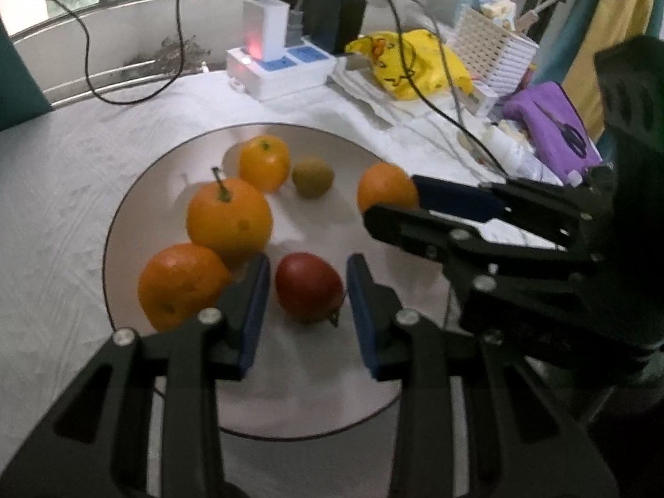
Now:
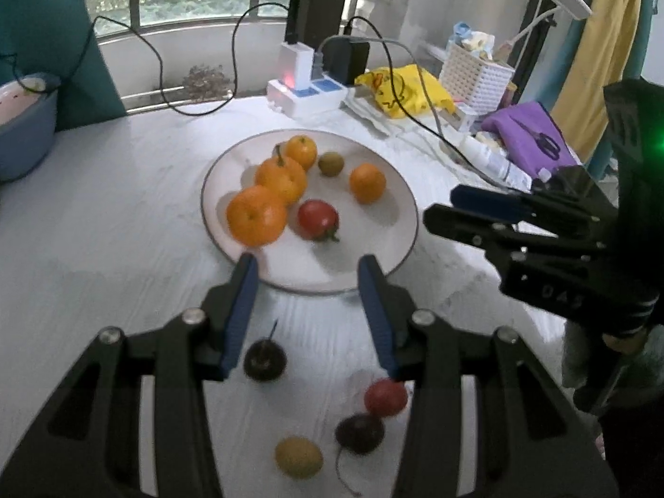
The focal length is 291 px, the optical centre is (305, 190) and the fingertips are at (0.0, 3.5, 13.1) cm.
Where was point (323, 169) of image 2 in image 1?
[300, 187]
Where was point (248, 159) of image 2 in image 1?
[186, 174]
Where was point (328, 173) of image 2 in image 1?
[308, 193]
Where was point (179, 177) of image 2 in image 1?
[94, 204]
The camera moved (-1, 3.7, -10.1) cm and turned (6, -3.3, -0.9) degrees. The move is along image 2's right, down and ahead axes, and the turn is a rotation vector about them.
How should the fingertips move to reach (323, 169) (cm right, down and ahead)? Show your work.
Match in image 1: (300, 187)
Lens distortion: small
With the camera's turn undone = (300, 187) rotated by (-6, 3.3, 0.9) degrees = (317, 218)
Shift in y = 218 - 169 = 49 px
Pixels from centre = 218 - 190 = 28 px
Depth = (focal length * move down - pixels from centre * move ahead) / shift = (291 * 3.7 - 28 * (-10.1)) / 49 = (1076.7 - (-282.8)) / 49 = 1359.5 / 49 = 27.7 cm
Right of the camera = (x - centre x) * depth / focal length = (323 - 305) * 27.7 / 291 = 1.7 cm
Down from the camera = (y - centre y) * depth / focal length = (169 - 190) * 27.7 / 291 = -2.0 cm
Offset = (right, down, depth) - fingertips = (1.7, -2.0, 27.7) - (0.0, 3.5, 13.1) = (1.7, -5.5, 14.6) cm
Would closing now pinch that exact spot? no
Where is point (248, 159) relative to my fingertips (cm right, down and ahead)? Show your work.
Match in image 1: (186, 174)
Lens distortion: small
With the camera's turn undone = (186, 174) rotated by (-6, 3.3, 0.9) degrees = (205, 203)
Shift in y = 203 - 159 = 44 px
Pixels from centre = 203 - 190 = 13 px
Depth = (focal length * move down - pixels from centre * move ahead) / shift = (291 * 3.7 - 13 * (-10.1)) / 44 = (1076.7 - (-131.3)) / 44 = 1208 / 44 = 27.5 cm
Right of the camera = (x - centre x) * depth / focal length = (248 - 305) * 27.5 / 291 = -5.4 cm
Down from the camera = (y - centre y) * depth / focal length = (159 - 190) * 27.5 / 291 = -2.9 cm
Offset = (right, down, depth) - fingertips = (-5.4, -2.9, 27.5) - (0.0, 3.5, 13.1) = (-5.4, -6.4, 14.4) cm
Would closing now pinch that exact spot? no
